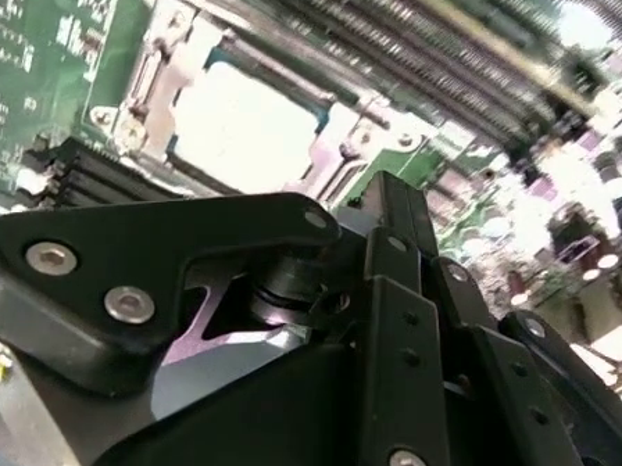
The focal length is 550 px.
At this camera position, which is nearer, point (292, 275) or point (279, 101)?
point (292, 275)

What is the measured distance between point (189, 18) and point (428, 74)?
7.5 centimetres

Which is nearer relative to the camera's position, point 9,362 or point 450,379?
point 9,362

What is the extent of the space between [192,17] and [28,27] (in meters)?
0.06

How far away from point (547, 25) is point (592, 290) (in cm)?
10.8

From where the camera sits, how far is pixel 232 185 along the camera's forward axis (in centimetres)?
20.7

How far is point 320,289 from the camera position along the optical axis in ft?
0.37

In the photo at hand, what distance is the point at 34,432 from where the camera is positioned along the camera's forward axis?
0.07 metres

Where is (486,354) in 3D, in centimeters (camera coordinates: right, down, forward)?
(3.1, 2.1, 9.4)

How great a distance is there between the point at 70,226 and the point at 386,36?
0.12 metres

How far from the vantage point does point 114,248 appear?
8.4cm

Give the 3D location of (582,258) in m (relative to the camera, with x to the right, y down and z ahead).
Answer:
(0.101, 0.010, 0.198)

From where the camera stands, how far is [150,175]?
0.22m

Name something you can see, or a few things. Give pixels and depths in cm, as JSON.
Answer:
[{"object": "cpu", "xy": [247, 126], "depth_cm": 18.9}]

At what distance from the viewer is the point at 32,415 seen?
0.240 feet

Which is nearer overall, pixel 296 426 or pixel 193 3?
pixel 296 426

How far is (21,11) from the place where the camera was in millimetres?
187

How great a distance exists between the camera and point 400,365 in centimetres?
8.0
